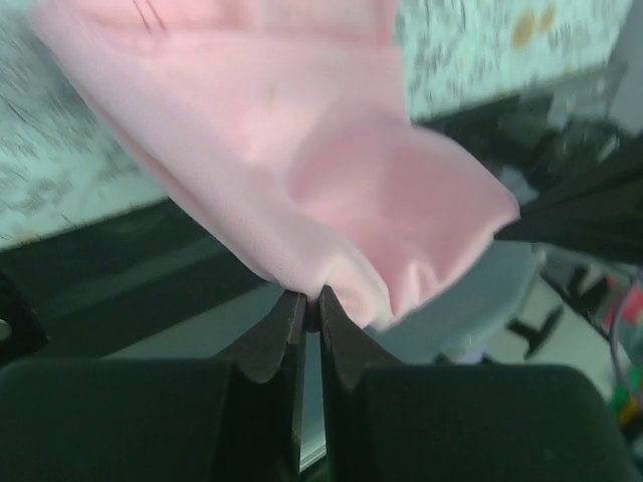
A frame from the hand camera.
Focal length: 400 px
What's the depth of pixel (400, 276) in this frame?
7.4 in
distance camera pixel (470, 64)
15.4 in
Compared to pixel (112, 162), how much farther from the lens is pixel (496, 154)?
8.3 in
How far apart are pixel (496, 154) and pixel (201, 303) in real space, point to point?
14.5 in
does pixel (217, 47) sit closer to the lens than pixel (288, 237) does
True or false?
false
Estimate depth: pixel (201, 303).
13.9 in
